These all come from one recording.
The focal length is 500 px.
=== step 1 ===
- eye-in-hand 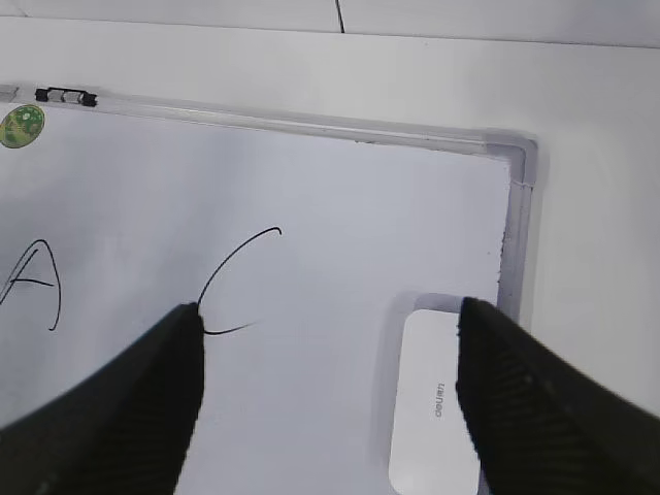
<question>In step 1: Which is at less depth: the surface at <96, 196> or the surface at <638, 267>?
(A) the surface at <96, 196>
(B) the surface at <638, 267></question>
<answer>B</answer>
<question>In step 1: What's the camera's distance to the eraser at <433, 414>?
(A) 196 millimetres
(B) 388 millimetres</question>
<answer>B</answer>
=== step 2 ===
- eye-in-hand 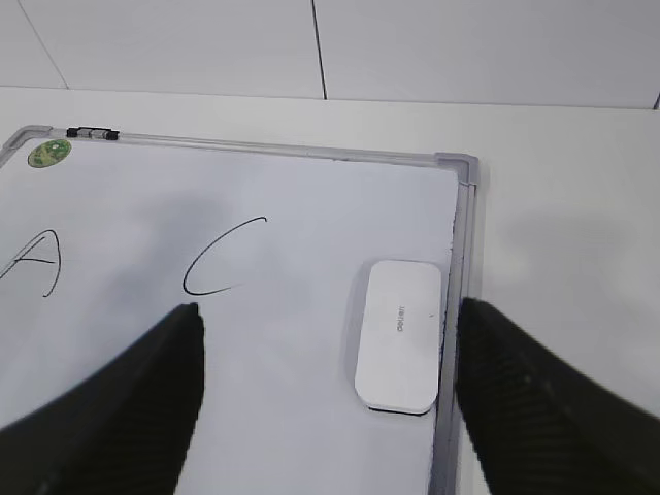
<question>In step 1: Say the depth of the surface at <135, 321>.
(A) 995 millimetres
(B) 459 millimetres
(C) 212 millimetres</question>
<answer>B</answer>
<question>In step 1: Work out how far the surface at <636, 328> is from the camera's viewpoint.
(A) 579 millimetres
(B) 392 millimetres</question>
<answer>B</answer>
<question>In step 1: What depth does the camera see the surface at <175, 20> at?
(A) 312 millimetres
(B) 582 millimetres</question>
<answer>B</answer>
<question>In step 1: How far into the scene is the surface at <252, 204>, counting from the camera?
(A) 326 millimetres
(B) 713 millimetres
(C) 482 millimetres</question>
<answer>C</answer>
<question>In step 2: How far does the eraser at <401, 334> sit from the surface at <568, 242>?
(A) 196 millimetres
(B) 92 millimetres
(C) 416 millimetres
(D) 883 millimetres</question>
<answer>A</answer>
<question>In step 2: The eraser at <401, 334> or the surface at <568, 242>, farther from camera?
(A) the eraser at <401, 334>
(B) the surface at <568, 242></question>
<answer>B</answer>
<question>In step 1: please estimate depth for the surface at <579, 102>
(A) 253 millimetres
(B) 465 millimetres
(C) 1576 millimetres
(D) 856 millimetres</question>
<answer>B</answer>
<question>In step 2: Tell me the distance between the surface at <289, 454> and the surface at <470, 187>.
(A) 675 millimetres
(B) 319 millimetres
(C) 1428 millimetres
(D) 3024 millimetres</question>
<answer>B</answer>
